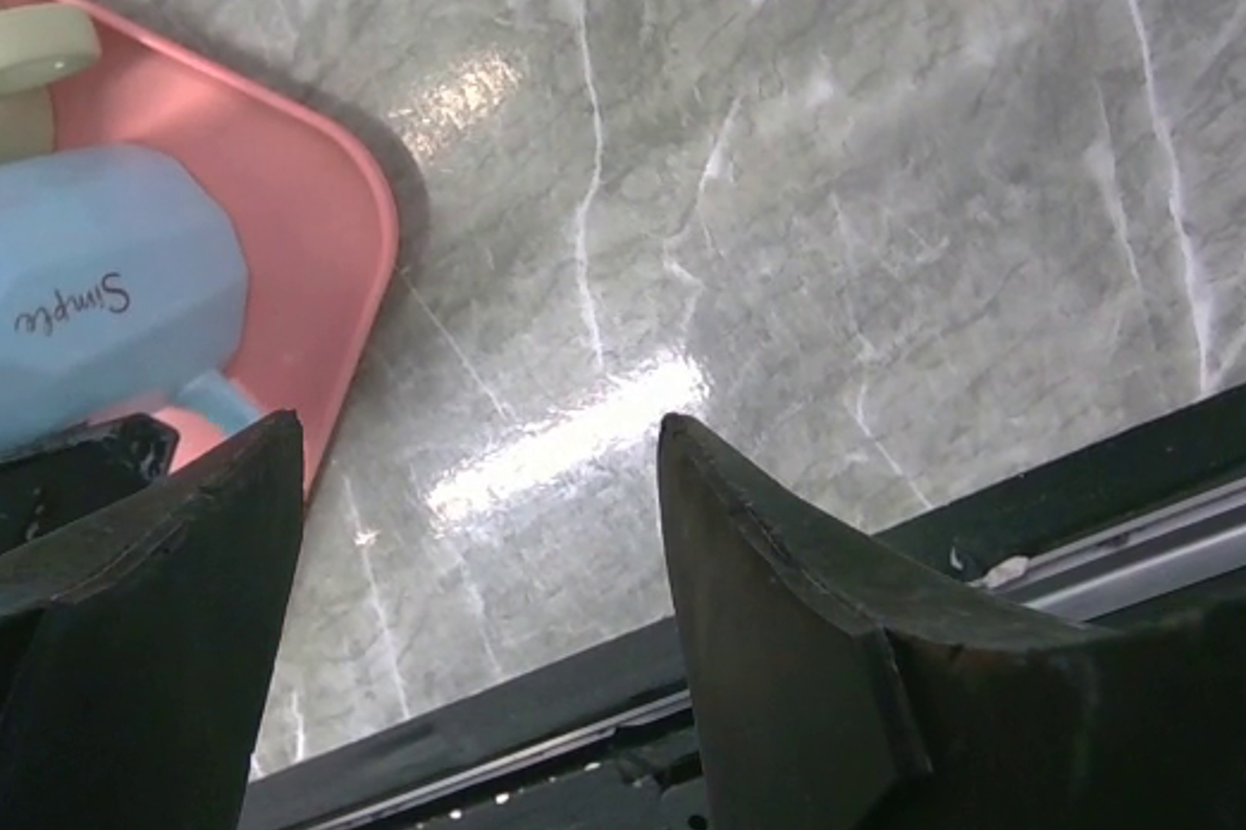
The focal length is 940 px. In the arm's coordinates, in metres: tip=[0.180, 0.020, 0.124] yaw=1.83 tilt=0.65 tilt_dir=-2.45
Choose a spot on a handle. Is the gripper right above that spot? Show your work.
Handle: pixel (20, 51)
Where the gripper would land: (628, 271)
Error right in the picture ≈ -0.148 m
Error up in the picture ≈ 0.058 m
Picture right, in the arm's axes = (cos(yaw), sin(yaw)) = (cos(1.83), sin(1.83)) = (-0.256, 0.967)
Picture up, in the arm's axes = (-sin(yaw), cos(yaw)) = (-0.967, -0.256)
Move = error right · picture right + error up · picture up = -0.148 · (-0.256, 0.967) + 0.058 · (-0.967, -0.256) = (-0.018, -0.158) m
Target = tip + move = (0.180, 0.020) + (-0.018, -0.158) = (0.162, -0.138) m
Length of the move = √((-0.018)² + (-0.158)²) = 0.159 m
Lined up (within 0.02 m)? 0.159 ≥ 0.02, so no
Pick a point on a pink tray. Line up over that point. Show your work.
Pink tray: pixel (306, 194)
Where the gripper would land: (628, 271)
Error right in the picture ≈ -0.094 m
Error up in the picture ≈ 0.018 m
Picture right, in the arm's axes = (cos(yaw), sin(yaw)) = (cos(1.83), sin(1.83)) = (-0.256, 0.967)
Picture up, in the arm's axes = (-sin(yaw), cos(yaw)) = (-0.967, -0.256)
Move = error right · picture right + error up · picture up = -0.094 · (-0.256, 0.967) + 0.018 · (-0.967, -0.256) = (0.007, -0.096) m
Target = tip + move = (0.180, 0.020) + (0.007, -0.096) = (0.187, -0.076) m
Length of the move = √(0.007² + (-0.096)²) = 0.096 m
Already lined up (within 0.02 m)? 0.096 ≥ 0.02, so no
